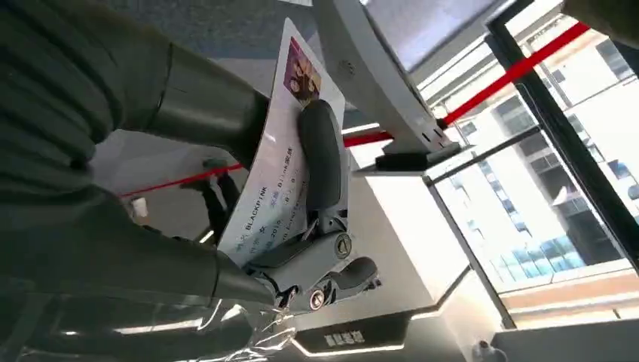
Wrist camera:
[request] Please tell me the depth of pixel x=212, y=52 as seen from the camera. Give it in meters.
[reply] It's roughly 1.565 meters from the lens.
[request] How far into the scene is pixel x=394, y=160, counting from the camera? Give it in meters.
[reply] I'd estimate 1.196 meters.
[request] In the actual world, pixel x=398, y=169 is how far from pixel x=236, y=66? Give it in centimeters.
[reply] Around 112.4 centimeters.
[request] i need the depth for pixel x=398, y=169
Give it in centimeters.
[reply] 112.8 centimeters or so.
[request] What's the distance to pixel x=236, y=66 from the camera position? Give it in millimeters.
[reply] I'd estimate 1758 millimeters.
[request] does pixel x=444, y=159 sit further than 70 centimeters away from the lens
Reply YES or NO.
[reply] YES.
